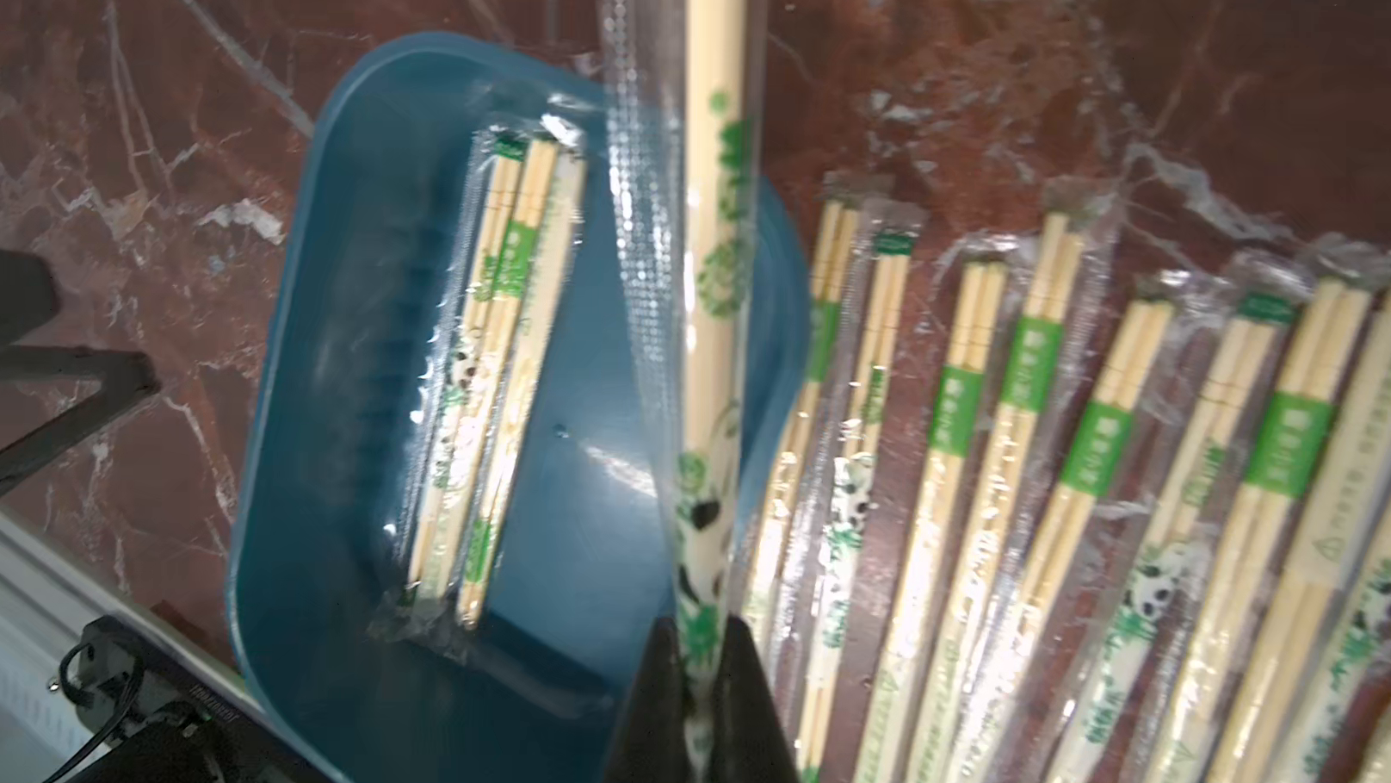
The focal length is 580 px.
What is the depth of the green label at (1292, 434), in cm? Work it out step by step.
Actual span ≈ 2.7 cm
Endpoints: (1273, 491), (1305, 397)
Span in pixels = √((1305 − 1273)² + (491 − 397)²) = 99 px
Distance = focal length × actual span ÷ span in pixels = 580 × 2.7 ÷ 99 = 15.8 cm
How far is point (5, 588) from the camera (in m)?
0.37
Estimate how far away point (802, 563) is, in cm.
21.4
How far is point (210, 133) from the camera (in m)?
0.28
